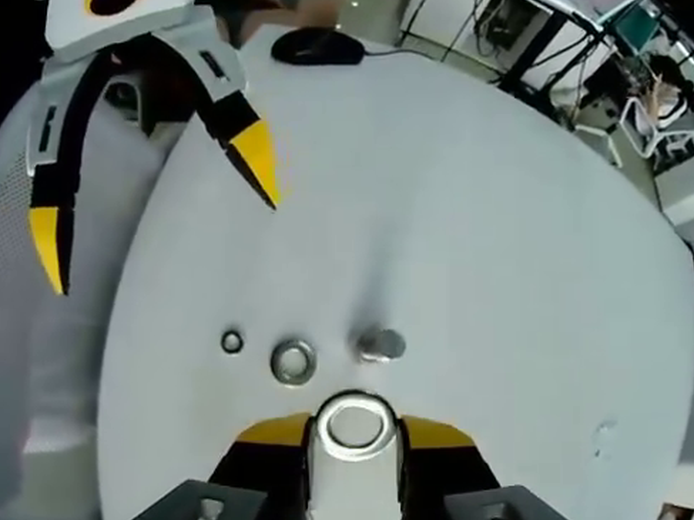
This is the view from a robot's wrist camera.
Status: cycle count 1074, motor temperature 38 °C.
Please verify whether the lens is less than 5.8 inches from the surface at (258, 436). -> Yes.
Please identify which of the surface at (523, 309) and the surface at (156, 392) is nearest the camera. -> The surface at (156, 392).
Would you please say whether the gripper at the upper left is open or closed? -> Open
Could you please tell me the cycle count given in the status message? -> The cycle count is 1074.
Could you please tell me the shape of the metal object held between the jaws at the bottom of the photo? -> A round ring
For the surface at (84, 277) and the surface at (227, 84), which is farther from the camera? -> The surface at (84, 277).
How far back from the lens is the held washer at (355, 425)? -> ~8.3 inches.
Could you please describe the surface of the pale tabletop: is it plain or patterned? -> Plain and smooth
